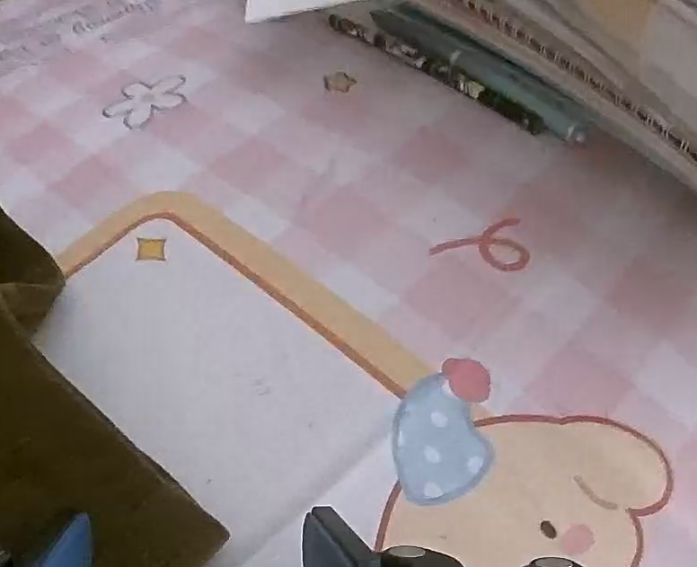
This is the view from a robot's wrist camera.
**From the camera's point of view, how much farther is pixel 366,35 than the mat @ 618,302 (mm)? Just the number.**
109

**Distance of pixel 366,35 relative to the mat @ 618,302 (mm)? Just the number.**
188

**Compute the depth of pixel 234,153 in camera coordinates. In mm, please. Just the number.**
279

**Pixel 94,81 vs pixel 451,377: is the first one nearer the camera?**
no

**What's the range from the camera to pixel 646,241 (mm)? Just the number.**
237

**Tell me the distance from the viewpoint to pixel 325,287. In mm, please. Just the number.**
229

**What is the distance between the camera and pixel 218,284 (mm)? Just the number.**
233

